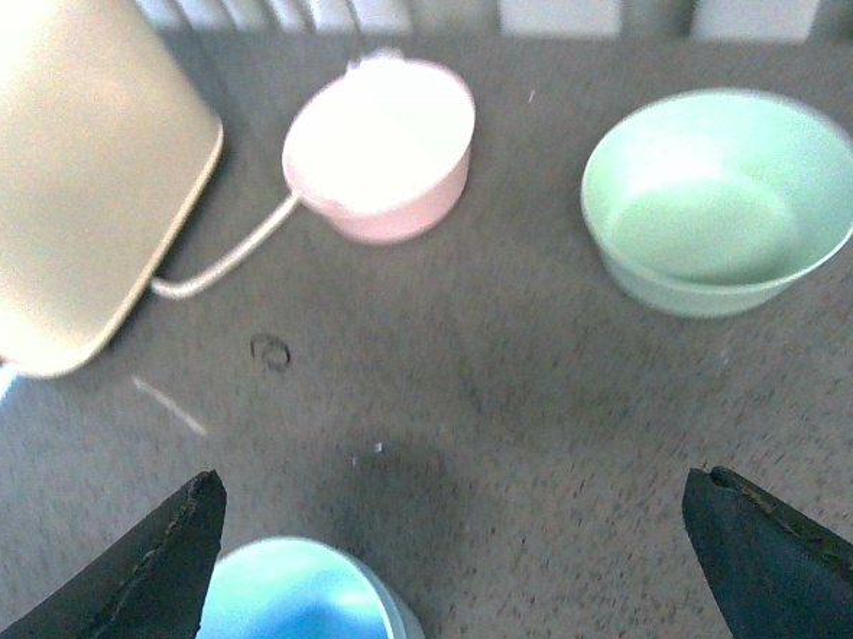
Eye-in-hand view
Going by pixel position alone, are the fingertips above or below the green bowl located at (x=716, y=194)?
below
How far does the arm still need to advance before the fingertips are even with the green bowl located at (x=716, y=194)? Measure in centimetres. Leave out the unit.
22.9
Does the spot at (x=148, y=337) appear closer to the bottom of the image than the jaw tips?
no
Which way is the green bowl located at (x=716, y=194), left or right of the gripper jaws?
right
